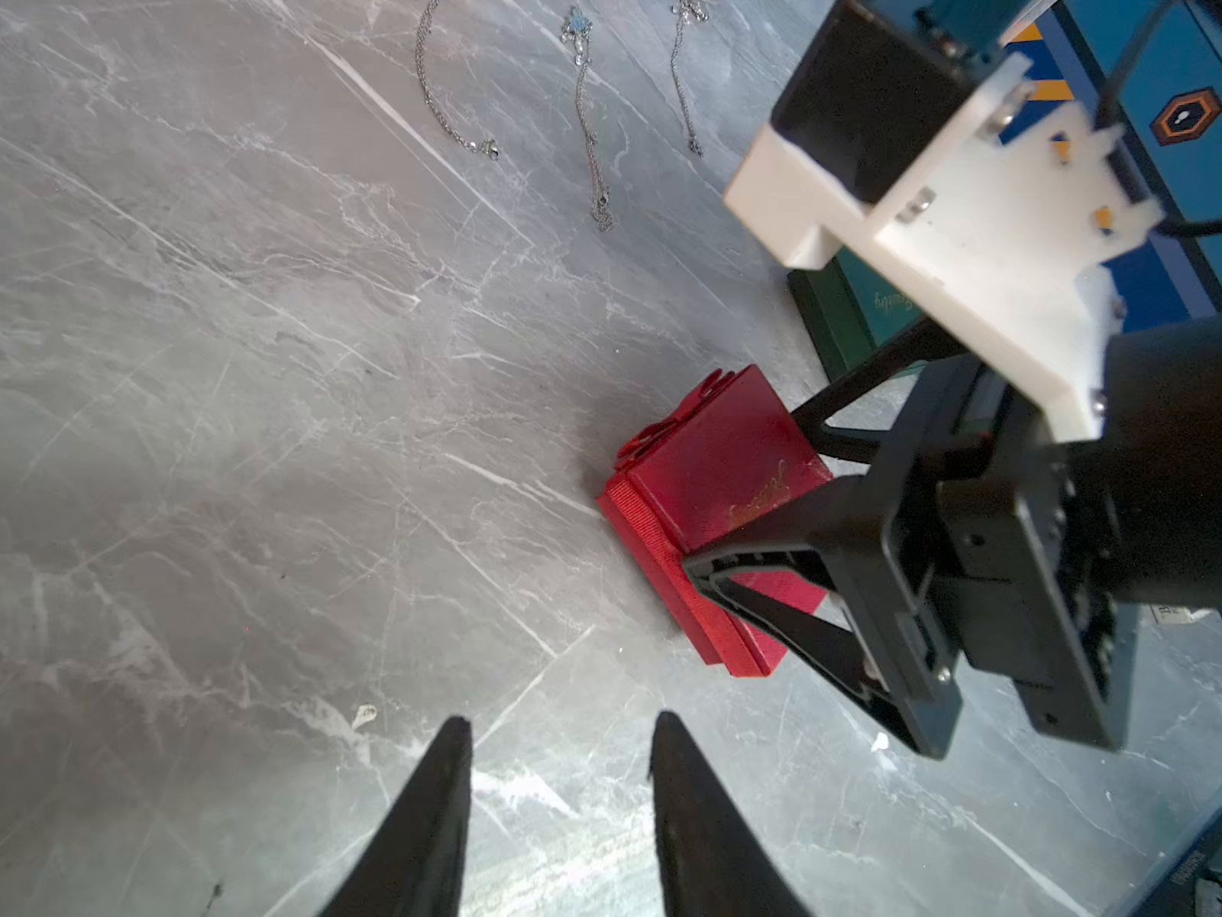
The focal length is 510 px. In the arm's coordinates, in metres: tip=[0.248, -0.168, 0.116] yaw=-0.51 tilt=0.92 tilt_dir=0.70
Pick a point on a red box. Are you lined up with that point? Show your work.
Red box: pixel (726, 460)
Spot straight below the gripper: (443, 702)
Offset right in the picture ≈ 0.091 m
Offset up in the picture ≈ 0.081 m
Picture right, in the arm's axes = (cos(yaw), sin(yaw)) = (cos(-0.51), sin(-0.51)) = (0.873, -0.488)
Picture up, in the arm's axes = (-sin(yaw), cos(yaw)) = (0.488, 0.873)
Move = offset right * picture right + offset up * picture up = 0.091 * (0.873, -0.488) + 0.081 * (0.488, 0.873) = (0.119, 0.026) m
Target = tip + move = (0.248, -0.168) + (0.119, 0.026) = (0.367, -0.142) m
Length of the move = sqrt(0.119^2 + 0.026^2) = 0.122 m
Lined up (within 0.02 m)? 0.122 >= 0.02, so no
